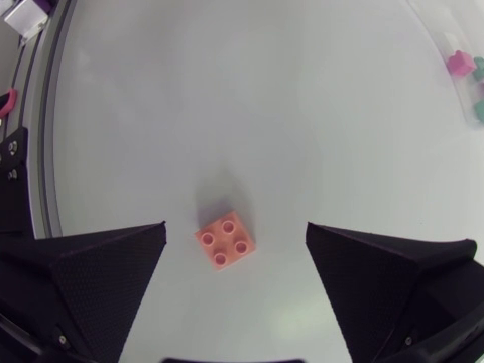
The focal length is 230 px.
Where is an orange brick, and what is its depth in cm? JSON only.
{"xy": [224, 238], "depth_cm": 15.0}
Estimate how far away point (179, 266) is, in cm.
16.5
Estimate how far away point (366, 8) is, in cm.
19.5
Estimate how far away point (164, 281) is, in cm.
16.3
